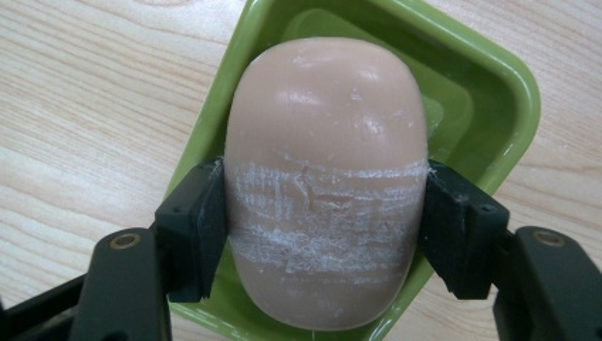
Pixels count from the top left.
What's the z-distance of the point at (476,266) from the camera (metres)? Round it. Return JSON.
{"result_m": 0.07}
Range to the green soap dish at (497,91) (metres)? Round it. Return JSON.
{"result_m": 0.09}
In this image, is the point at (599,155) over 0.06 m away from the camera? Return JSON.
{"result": true}
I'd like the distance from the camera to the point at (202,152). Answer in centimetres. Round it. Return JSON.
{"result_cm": 9}
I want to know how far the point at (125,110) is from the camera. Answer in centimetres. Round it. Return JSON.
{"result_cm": 13}
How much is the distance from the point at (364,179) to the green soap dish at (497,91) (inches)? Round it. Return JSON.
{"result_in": 2}
